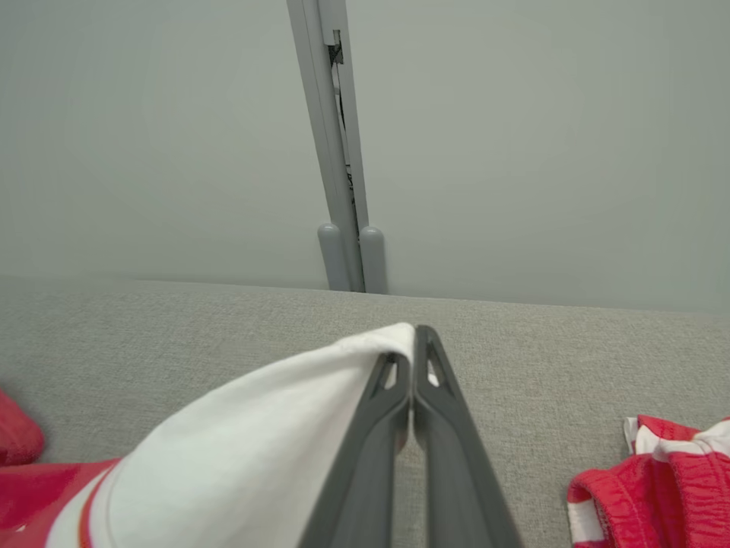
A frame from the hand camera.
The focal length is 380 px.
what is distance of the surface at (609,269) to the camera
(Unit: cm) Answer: Around 58.4 centimetres.
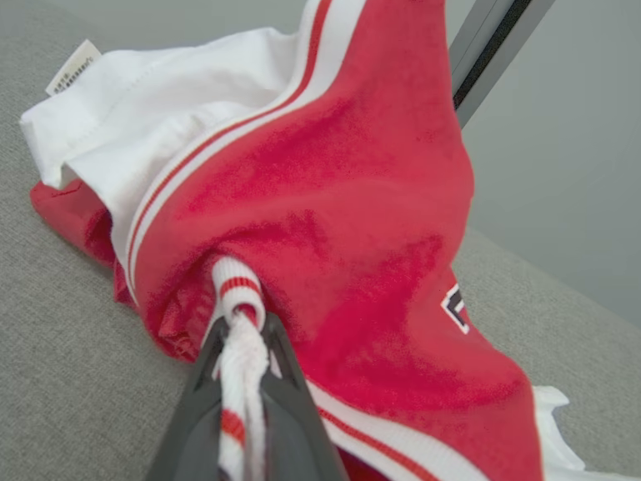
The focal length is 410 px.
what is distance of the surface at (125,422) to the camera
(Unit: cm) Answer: Around 12.4 centimetres.
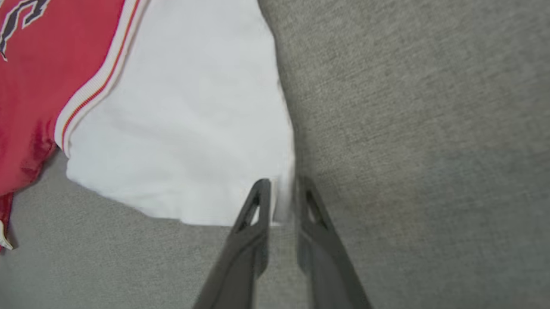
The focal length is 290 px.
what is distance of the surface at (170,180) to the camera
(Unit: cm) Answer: Around 15.3 centimetres.
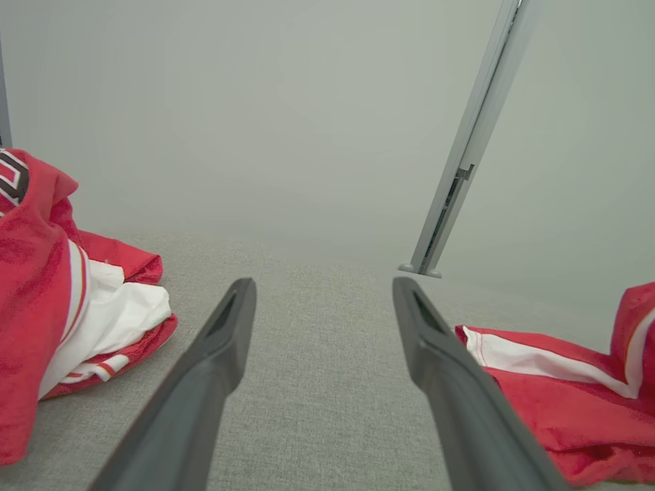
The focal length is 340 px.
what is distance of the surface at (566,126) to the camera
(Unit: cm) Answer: Around 72.0 centimetres.
